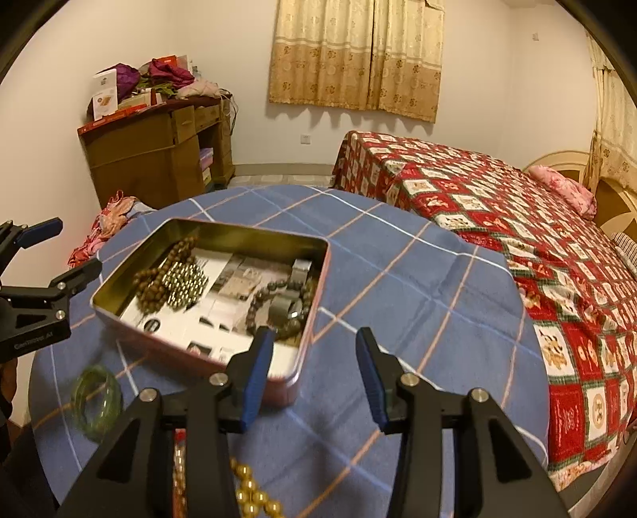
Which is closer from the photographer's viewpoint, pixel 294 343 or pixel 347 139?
pixel 294 343

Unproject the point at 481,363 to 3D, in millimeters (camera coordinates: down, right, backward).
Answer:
(85, 158, -174)

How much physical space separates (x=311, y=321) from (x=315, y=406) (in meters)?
0.064

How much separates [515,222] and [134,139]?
1437 mm

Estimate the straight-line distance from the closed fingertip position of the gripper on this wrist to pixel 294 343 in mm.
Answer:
71

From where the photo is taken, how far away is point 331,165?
212.4 centimetres

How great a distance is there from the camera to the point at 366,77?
150.2 cm

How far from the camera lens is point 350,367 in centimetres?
18.4

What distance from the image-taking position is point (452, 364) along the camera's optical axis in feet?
0.589

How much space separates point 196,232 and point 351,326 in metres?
0.203

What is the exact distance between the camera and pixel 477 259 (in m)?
0.257

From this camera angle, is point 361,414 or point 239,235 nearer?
point 361,414

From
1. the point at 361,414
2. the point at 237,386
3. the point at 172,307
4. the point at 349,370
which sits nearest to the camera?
the point at 237,386

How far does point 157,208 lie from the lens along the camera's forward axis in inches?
41.51

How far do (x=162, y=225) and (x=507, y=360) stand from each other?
1.303ft

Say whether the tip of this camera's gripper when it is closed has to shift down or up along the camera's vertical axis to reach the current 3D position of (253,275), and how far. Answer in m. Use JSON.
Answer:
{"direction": "up", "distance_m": 0.033}

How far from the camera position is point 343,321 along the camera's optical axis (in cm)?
22.0

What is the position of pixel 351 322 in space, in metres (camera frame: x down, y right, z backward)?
(0.047, 0.037, -0.218)

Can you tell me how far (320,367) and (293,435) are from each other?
61 mm

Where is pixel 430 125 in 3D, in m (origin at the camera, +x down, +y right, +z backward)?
(-1.404, 1.152, -1.827)

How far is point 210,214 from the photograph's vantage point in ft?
1.123

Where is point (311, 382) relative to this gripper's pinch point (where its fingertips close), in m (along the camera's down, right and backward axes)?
(0.048, -0.001, -0.044)

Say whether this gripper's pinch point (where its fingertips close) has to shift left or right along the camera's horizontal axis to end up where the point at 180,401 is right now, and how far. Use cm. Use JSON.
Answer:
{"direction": "left", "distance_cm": 4.6}

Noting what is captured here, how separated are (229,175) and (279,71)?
1.011 m

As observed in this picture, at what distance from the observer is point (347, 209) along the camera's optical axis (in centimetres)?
37.0

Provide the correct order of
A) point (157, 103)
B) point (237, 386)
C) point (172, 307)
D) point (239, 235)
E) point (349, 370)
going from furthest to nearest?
point (157, 103) → point (239, 235) → point (172, 307) → point (349, 370) → point (237, 386)

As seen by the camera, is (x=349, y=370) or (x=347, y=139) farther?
(x=347, y=139)
